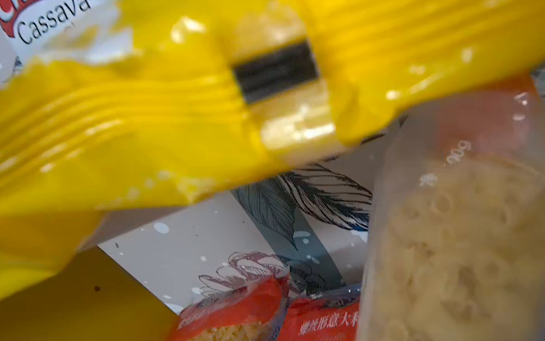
Query: How far is the point at (x=31, y=267) from where the picture was taken? I need it in metres. Tell me briefly.
Result: It's 0.083 m away.
Query: Determine whether the point at (x=47, y=169) is positioned farther from the camera than the point at (x=313, y=236). (yes/no)
Result: no
Query: Which of the two, the point at (x=303, y=207) or the point at (x=23, y=0), is further from the camera? Tell me briefly.
Result: The point at (x=303, y=207) is more distant.
Query: Find the distance between the point at (x=100, y=41) and the camera. I need it in metres. Tell me briefly.
Result: Maybe 0.059 m.
Query: Find the real distance, not the image one, between the point at (x=23, y=0) and the point at (x=31, y=267). I need it in metres. Tell me briefly.
Result: Around 0.411 m.
Query: What's the distance to the point at (x=105, y=233) from the camera position? I need it in metres. Tell me briefly.
Result: It's roughly 0.097 m from the lens.
